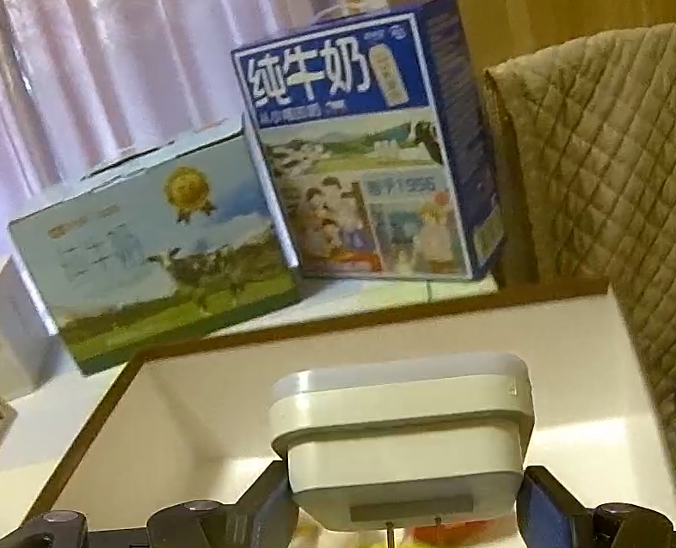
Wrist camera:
* **pixel (629, 71) depth:** 66.1 cm
* **lens-to-pixel (167, 111) distance:** 158.0 cm
* **viewer distance to pixel (537, 55):** 66.6 cm
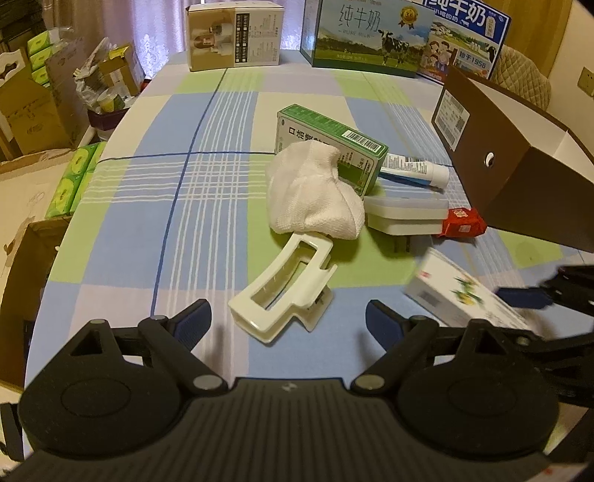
* **pixel (470, 145) depth:** 29.5 cm
* **lens-to-pixel (181, 224) distance:** 23.8 cm
* **viewer distance to pixel (368, 119):** 38.9 cm
